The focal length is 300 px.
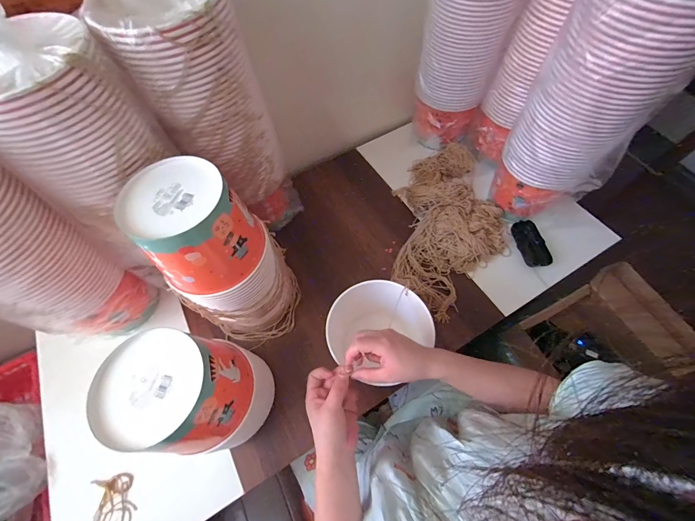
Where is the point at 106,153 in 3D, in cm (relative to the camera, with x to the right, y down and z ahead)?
(-28.7, -12.8, 35.6)

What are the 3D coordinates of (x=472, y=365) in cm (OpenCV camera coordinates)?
(17.1, 14.4, 41.0)

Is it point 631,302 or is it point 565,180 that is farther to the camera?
point 631,302

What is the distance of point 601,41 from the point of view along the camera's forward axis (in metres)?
0.382

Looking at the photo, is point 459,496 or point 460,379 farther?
point 460,379

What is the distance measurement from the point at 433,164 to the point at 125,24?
601 mm

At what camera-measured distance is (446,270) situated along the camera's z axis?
648 millimetres

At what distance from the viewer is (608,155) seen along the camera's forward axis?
510 mm

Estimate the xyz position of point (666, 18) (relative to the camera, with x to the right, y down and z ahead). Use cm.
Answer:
(36.1, -27.4, 33.8)

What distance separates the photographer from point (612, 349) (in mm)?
658

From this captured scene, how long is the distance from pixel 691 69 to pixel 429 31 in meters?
0.405

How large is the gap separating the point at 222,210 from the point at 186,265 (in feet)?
0.277

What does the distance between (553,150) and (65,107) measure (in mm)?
685

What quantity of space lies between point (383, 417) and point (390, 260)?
36.0 cm

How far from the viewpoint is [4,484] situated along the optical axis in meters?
0.476

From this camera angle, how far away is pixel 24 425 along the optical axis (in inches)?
21.17

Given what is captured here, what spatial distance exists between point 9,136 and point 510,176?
2.442 ft

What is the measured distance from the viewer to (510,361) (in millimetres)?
710

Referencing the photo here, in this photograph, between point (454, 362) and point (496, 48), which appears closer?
point (454, 362)

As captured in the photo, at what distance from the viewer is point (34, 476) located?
0.495m

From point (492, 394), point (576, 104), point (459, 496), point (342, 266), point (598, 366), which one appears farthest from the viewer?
point (342, 266)

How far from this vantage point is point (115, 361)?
14.25 inches

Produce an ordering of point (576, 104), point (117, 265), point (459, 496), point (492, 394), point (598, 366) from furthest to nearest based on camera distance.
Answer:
point (117, 265)
point (576, 104)
point (492, 394)
point (598, 366)
point (459, 496)
